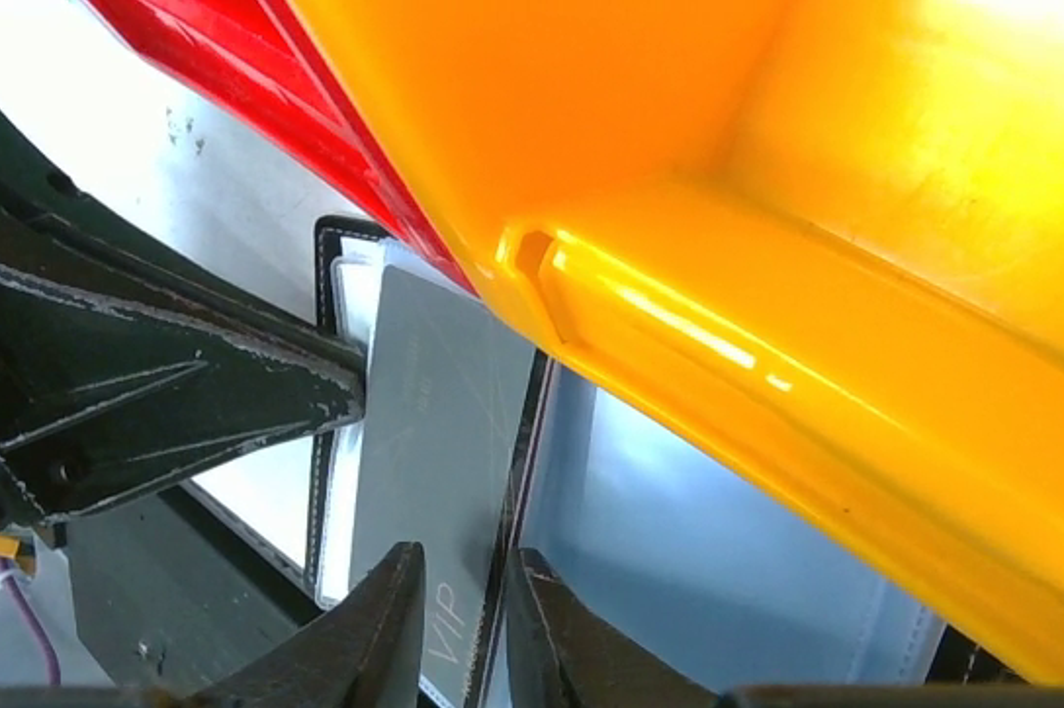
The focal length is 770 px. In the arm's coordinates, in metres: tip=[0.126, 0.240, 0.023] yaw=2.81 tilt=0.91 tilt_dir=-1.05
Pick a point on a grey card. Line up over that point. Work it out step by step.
Grey card: at (450, 372)
Going straight down, the gripper lands at: (526, 532)
Offset right in the image ≈ -0.016 m
Offset up in the image ≈ 0.032 m
Image right, in the arm's axes = (cos(yaw), sin(yaw)) = (cos(2.81), sin(2.81)) = (-0.946, 0.326)
Image up, in the arm's axes = (-sin(yaw), cos(yaw)) = (-0.326, -0.946)
Move = offset right * image right + offset up * image up = -0.016 * (-0.946, 0.326) + 0.032 * (-0.326, -0.946) = (0.005, -0.035) m
Target = tip + move = (0.126, 0.240) + (0.005, -0.035) = (0.131, 0.205) m
Distance to move = sqrt(0.005^2 + (-0.035)^2) = 0.035 m
Lined up before the move (within 0.02 m)? 0.035 >= 0.02, so no
